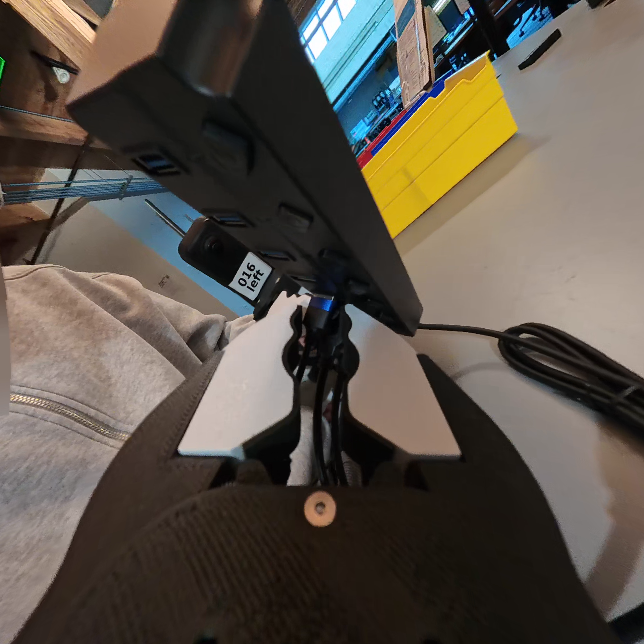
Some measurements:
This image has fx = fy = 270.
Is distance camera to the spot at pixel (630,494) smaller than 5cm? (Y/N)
N.
